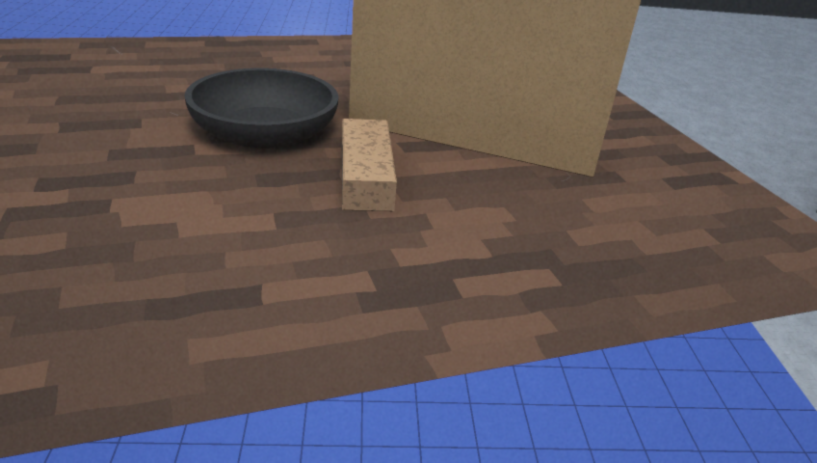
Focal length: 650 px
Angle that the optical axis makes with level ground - 33°
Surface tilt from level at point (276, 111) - 2°
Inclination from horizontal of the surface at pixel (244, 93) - 49°
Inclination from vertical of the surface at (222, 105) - 49°
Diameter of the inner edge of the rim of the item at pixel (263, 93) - 79 mm
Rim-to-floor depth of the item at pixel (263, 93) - 19 mm
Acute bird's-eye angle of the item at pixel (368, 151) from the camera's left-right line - 85°
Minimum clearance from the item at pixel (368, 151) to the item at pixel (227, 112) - 7 mm
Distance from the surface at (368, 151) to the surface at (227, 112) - 114 mm
